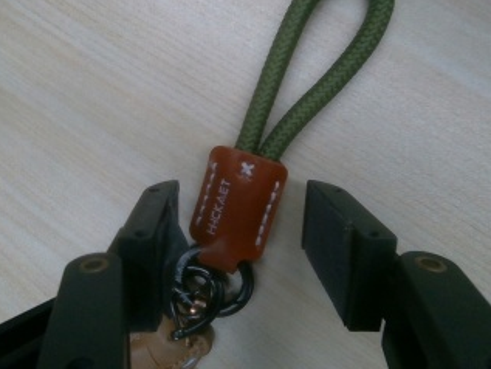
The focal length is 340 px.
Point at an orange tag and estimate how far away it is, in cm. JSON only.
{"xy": [245, 179], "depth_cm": 10.5}
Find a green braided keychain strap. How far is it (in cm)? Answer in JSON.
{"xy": [352, 59], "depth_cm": 10.3}
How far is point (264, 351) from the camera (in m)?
0.122
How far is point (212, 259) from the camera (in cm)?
11.1
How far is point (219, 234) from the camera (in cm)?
10.9
